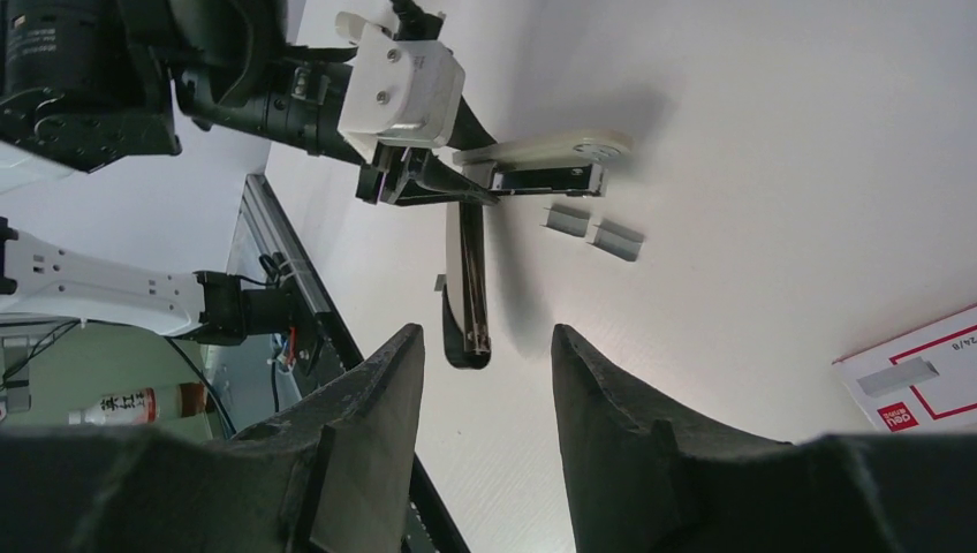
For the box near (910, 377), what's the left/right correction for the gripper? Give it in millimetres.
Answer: right by 171 millimetres
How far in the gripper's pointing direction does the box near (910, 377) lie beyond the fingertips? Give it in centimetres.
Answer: 1.1 centimetres
